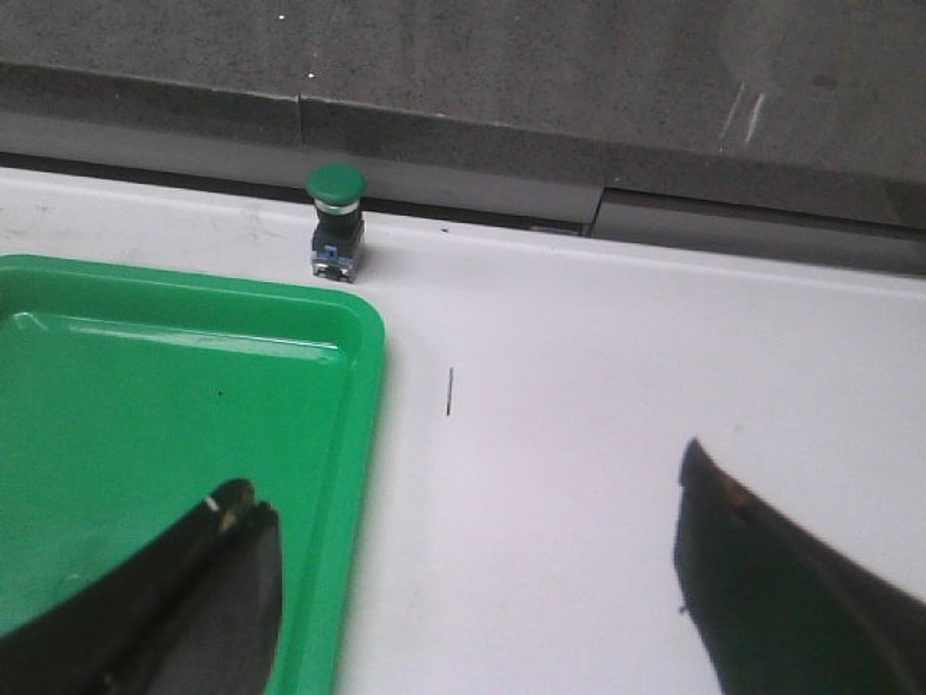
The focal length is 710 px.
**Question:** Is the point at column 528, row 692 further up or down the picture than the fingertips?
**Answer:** In the picture, the point at column 528, row 692 appears further down.

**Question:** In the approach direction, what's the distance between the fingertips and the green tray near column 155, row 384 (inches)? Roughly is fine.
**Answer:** Roughly 12 inches.

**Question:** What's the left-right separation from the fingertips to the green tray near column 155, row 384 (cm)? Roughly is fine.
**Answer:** Close to 19 centimeters left.

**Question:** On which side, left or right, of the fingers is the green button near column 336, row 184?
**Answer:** Left, no doubt.

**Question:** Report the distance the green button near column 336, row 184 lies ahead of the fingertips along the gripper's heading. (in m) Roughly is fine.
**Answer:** The green button near column 336, row 184: 0.37 meters.

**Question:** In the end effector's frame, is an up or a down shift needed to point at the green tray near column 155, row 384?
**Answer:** You'd move down.

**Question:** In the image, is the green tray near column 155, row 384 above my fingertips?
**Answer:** Yes.

